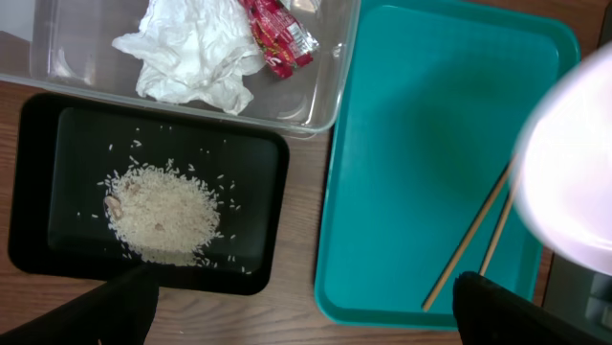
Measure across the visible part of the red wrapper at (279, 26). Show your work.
Actual span ~ 5.0 cm
Edges: (258, 43), (293, 17)
Apparent span = sqrt((293 - 258)**2 + (43 - 17)**2) = 44 px
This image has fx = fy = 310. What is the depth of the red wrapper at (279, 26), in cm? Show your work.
Distance from the camera = focal length * actual span / apparent span = 310 * 5.0 / 44 = 35.2 cm
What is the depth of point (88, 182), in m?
0.355
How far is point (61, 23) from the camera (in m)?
0.332
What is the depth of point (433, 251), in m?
0.412
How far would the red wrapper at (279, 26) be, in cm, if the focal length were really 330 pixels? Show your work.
Distance from the camera = focal length * actual span / apparent span = 330 * 5.0 / 44 = 37.5 cm
